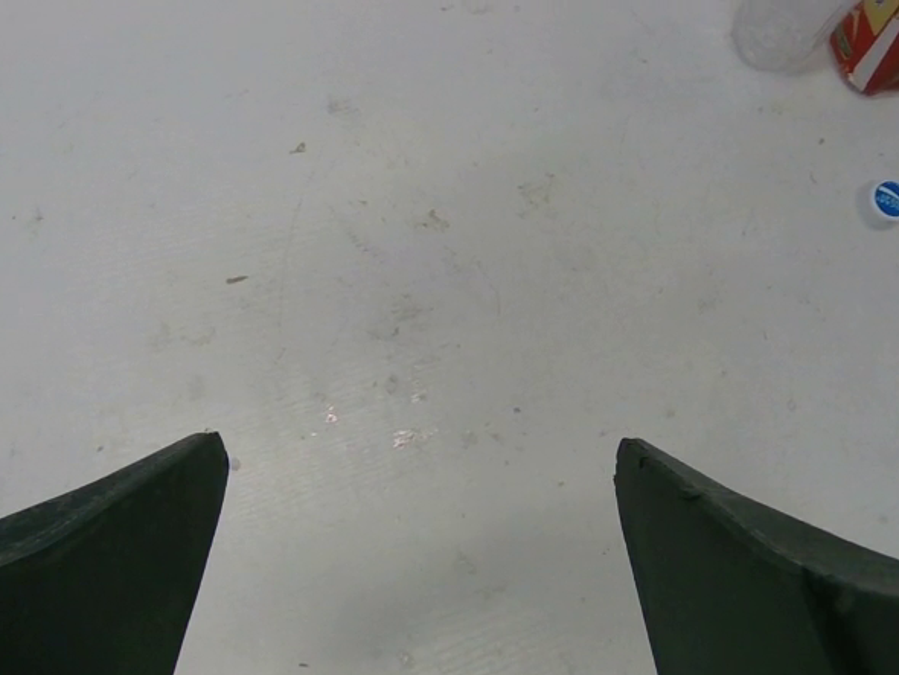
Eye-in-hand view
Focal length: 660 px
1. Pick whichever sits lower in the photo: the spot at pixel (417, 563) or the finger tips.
The spot at pixel (417, 563) is lower in the photo.
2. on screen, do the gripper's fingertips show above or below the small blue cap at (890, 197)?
The gripper's fingertips appear below the small blue cap at (890, 197) in the image.
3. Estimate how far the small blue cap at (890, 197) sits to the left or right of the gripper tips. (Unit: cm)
Roughly 29.3 cm to the right for the small blue cap at (890, 197).
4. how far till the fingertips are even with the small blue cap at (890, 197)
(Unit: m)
Close to 0.278 m.
